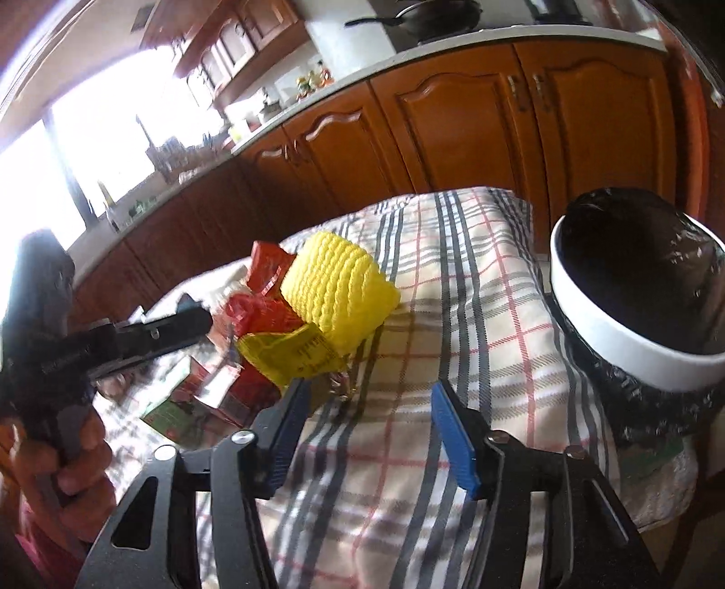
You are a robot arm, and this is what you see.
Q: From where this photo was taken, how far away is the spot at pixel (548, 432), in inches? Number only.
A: 4.1
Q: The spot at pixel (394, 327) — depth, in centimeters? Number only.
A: 21.1
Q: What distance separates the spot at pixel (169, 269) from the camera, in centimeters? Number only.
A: 104.4
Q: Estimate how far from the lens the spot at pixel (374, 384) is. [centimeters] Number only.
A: 17.9
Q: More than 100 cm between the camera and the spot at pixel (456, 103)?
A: no
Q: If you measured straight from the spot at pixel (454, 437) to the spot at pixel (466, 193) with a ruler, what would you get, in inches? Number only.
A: 12.9
